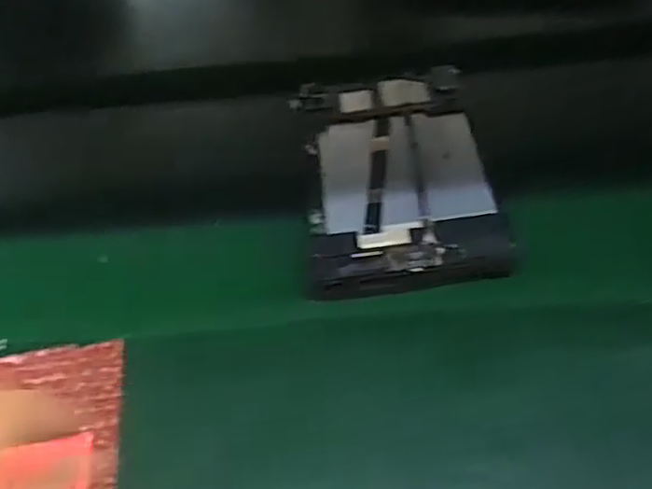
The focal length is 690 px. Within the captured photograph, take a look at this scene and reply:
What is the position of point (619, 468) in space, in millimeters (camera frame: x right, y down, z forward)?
(188, 143, 442)

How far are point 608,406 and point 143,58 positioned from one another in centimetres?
82.2

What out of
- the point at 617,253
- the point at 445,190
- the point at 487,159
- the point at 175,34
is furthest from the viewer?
the point at 175,34

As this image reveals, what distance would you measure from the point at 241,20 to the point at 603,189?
68.0 centimetres

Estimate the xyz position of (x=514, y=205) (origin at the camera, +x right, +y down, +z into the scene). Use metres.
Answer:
(0.157, -0.032, 0.576)

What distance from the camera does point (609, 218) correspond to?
48.4 centimetres

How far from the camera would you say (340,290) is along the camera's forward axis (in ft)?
1.661

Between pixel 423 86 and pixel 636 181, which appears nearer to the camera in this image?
pixel 636 181

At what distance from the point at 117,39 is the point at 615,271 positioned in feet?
2.625

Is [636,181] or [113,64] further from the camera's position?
[113,64]

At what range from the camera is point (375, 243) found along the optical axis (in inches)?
20.26

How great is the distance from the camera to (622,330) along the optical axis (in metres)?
0.446

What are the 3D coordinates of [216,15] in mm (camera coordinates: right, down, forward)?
(-161, -338, 1020)

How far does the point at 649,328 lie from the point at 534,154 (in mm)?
206

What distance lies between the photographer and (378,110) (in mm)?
615

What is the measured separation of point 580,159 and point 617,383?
0.602ft

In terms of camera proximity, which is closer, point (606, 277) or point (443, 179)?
point (606, 277)

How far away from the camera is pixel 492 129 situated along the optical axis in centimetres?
62.3

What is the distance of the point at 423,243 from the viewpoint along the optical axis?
0.508 m

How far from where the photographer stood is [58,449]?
1.446ft

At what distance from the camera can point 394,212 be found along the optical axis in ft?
1.744

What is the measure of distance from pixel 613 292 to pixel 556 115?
0.187 m

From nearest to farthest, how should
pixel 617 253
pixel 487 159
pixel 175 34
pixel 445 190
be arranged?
pixel 617 253
pixel 445 190
pixel 487 159
pixel 175 34
